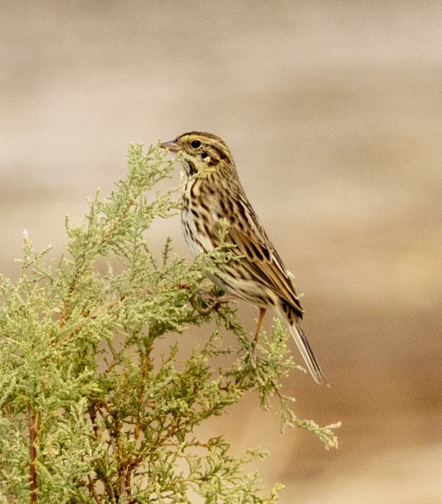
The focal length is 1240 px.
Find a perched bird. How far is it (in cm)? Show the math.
Position in the image: (243, 232)
Opposite edges: (180, 135), (319, 383)
Apparent size = √((319 − 180)² + (383 − 135)²) = 284 px
True size ≈ 12.6 cm
Distance from the camera = focal length × true size ÷ apparent size = 1240 × 12.6 ÷ 284 = 55.0 cm
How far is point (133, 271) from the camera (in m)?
0.465
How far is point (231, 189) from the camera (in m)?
0.579
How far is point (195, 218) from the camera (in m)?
0.553
